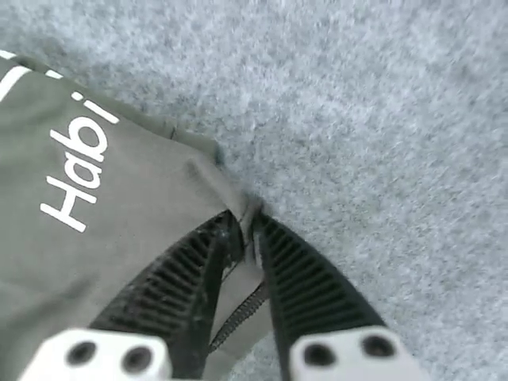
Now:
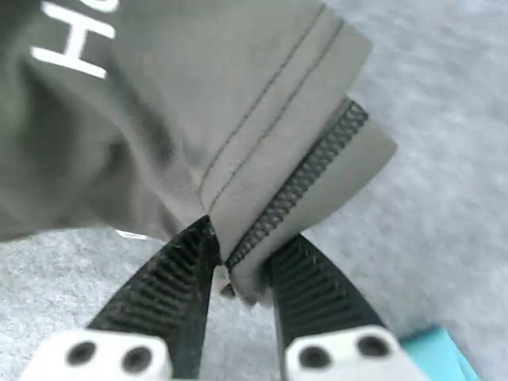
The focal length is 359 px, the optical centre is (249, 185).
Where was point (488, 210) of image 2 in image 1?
out of view
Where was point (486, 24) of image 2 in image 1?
[492, 256]
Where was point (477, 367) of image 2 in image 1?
out of view
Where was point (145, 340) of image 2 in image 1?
on the gripper
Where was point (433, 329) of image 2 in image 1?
out of view
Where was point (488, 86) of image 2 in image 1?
[475, 307]
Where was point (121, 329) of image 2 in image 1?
on the gripper
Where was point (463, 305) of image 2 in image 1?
out of view
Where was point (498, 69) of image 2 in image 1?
[488, 295]
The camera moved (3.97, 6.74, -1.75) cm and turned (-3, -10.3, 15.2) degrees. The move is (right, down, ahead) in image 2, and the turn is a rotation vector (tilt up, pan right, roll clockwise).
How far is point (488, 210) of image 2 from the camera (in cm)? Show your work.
Match in image 1: out of view, so can't triangulate
Depth by eye ≈ 21.1 cm
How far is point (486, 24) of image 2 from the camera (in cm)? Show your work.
Match in image 1: (492, 256)
Lens distortion: small
Without the rotation = (492, 256) rotated by (3, 10.3, -15.2) degrees = (608, 161)
Parallax in y = 161 − 24 = 137 px
Pixels from centre = 161 − 185 = -24 px
Depth = (focal length × move down − pixels from centre × move ahead) ÷ parallax = (359 × 6.74 − (-24) × (-1.75)) ÷ 137 = (2419.66 − 42) ÷ 137 = 2377.66 ÷ 137 = 17.4 cm
